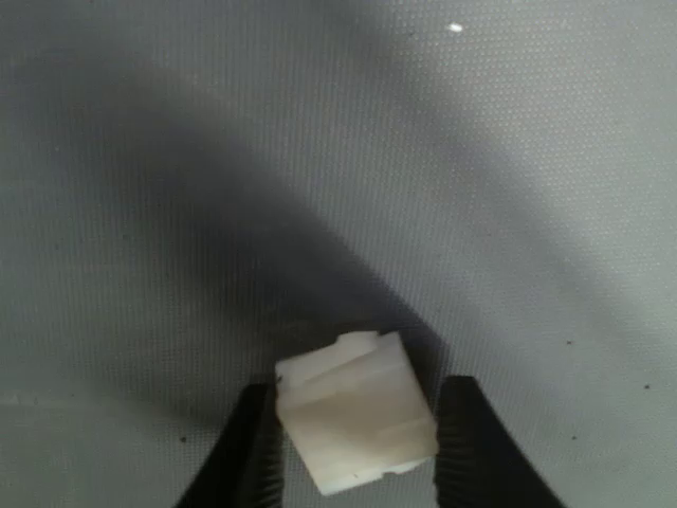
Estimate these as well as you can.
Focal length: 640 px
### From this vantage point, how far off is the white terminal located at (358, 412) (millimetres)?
Roughly 116 mm.

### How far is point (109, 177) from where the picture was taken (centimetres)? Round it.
Approximately 11 cm.

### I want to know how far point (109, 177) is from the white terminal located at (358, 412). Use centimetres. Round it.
My estimate is 6 cm.

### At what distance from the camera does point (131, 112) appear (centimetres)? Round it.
I'd estimate 10 cm.

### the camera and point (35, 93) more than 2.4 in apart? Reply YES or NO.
YES.

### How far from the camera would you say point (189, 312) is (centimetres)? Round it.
12 cm.

